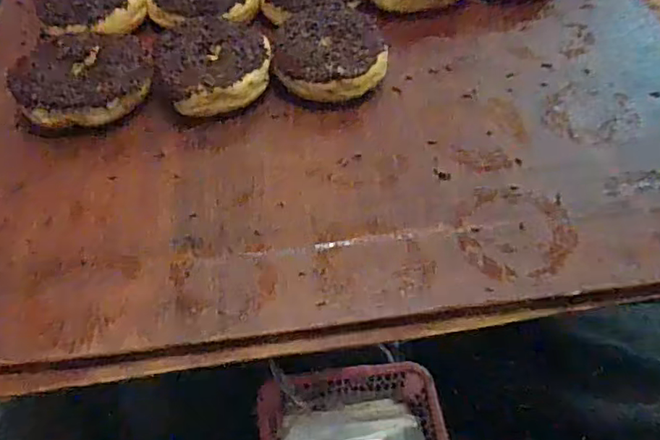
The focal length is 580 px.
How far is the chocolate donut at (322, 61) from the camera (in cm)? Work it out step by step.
Endpoints: (272, 55), (388, 55)
Actual span ≈ 9.1 cm
Span in the image = 388 − 272 = 116 px
Distance from the camera = focal length × actual span / span in the image = 580 × 9.1 / 116 = 45.5 cm
